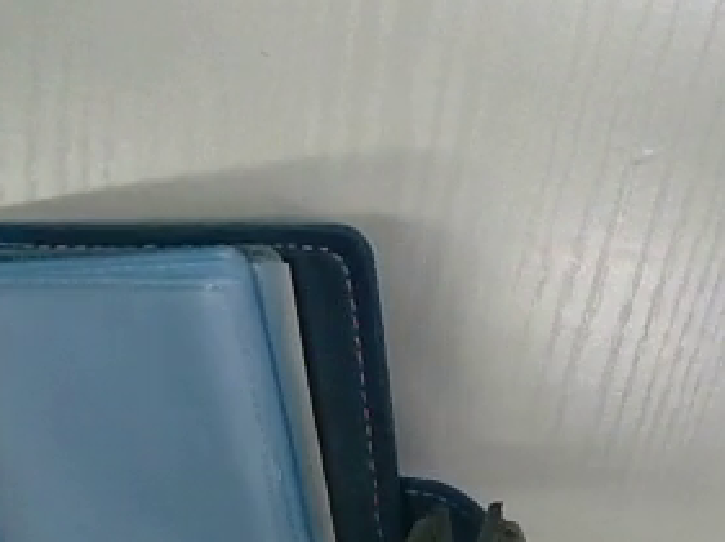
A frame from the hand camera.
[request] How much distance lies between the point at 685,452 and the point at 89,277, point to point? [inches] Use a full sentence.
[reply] The Euclidean distance from the point at 685,452 to the point at 89,277 measures 4in.
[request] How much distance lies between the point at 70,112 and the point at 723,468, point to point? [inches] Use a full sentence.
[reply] The Euclidean distance from the point at 70,112 to the point at 723,468 measures 5in.
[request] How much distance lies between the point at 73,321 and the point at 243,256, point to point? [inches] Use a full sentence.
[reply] The Euclidean distance from the point at 73,321 to the point at 243,256 measures 1in.
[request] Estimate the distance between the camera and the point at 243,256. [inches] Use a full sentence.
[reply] The point at 243,256 sits 6in from the camera.
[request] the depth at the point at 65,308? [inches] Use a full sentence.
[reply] The point at 65,308 is at a depth of 6in.
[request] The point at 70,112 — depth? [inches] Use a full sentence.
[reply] Seen from the camera, the point at 70,112 lies at a depth of 7in.
